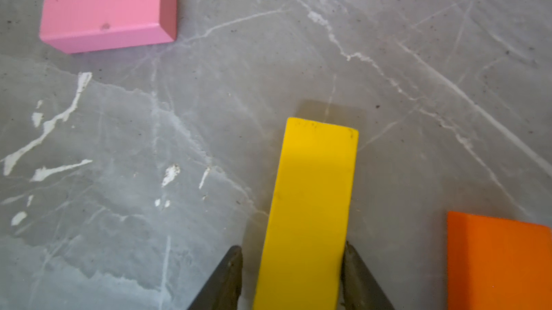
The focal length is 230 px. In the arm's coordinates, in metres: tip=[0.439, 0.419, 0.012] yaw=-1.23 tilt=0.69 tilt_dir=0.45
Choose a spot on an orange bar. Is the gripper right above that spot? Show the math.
Orange bar: pixel (501, 272)
Spot straight below the gripper: (287, 259)
Error right in the image: about 0.074 m
Error up in the image: about 0.002 m
Image right, in the arm's axes = (cos(yaw), sin(yaw)) = (cos(-1.23), sin(-1.23)) = (0.334, -0.942)
Image up, in the arm's axes = (-sin(yaw), cos(yaw)) = (0.942, 0.334)
Move = error right * image right + error up * image up = 0.074 * (0.334, -0.942) + 0.002 * (0.942, 0.334) = (0.027, -0.069) m
Target = tip + move = (0.439, 0.419) + (0.027, -0.069) = (0.466, 0.350) m
Length of the move = sqrt(0.027^2 + (-0.069)^2) = 0.074 m
Lined up (within 0.02 m)? 0.074 >= 0.02, so no
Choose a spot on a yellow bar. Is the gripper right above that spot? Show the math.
Yellow bar: pixel (313, 187)
Spot straight below the gripper: (287, 259)
Error right in the image: about 0.011 m
Error up in the image: about 0.027 m
Image right, in the arm's axes = (cos(yaw), sin(yaw)) = (cos(-1.23), sin(-1.23)) = (0.334, -0.942)
Image up, in the arm's axes = (-sin(yaw), cos(yaw)) = (0.942, 0.334)
Move = error right * image right + error up * image up = 0.011 * (0.334, -0.942) + 0.027 * (0.942, 0.334) = (0.029, -0.001) m
Target = tip + move = (0.439, 0.419) + (0.029, -0.001) = (0.468, 0.418) m
Length of the move = sqrt(0.029^2 + (-0.001)^2) = 0.029 m
Lined up (within 0.02 m)? 0.029 >= 0.02, so no
